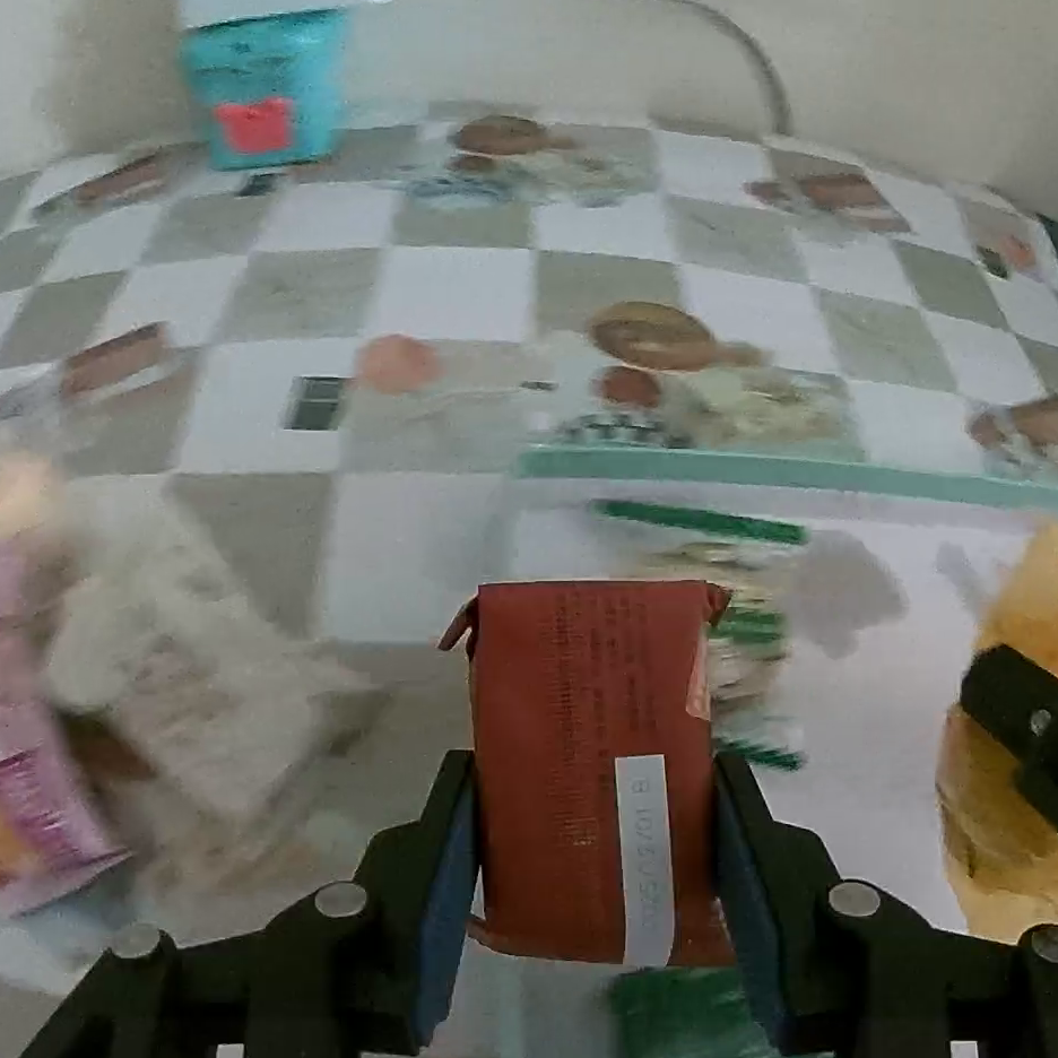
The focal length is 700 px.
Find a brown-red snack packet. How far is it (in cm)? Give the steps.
Position in the image: (588, 675)
Edge pixels: (476, 775), (714, 771)
Size in the image = sqrt((714 - 476)^2 + (775 - 771)^2) = 238 px
Actual size: about 3.8 cm
Distance = focal length * actual size / size in the image = 700 * 3.8 / 238 = 11.2 cm
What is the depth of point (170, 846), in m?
0.17
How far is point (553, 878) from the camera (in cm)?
10.3
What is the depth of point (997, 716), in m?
0.13
